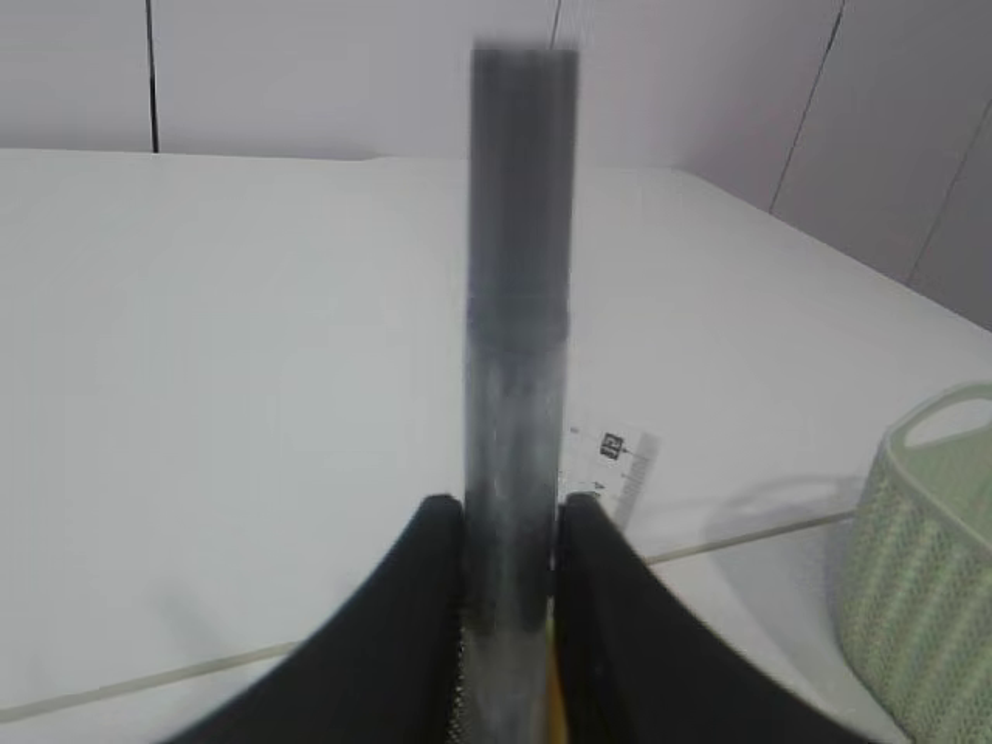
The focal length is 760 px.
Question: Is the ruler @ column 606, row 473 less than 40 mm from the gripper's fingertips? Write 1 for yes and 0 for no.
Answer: 0

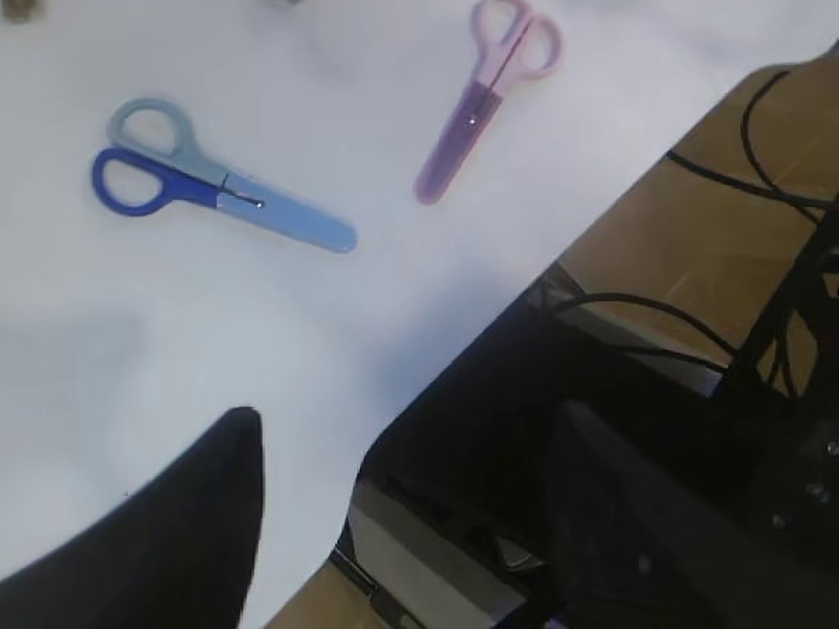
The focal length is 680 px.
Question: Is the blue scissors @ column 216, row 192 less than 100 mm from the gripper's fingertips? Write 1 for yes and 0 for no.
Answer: 0

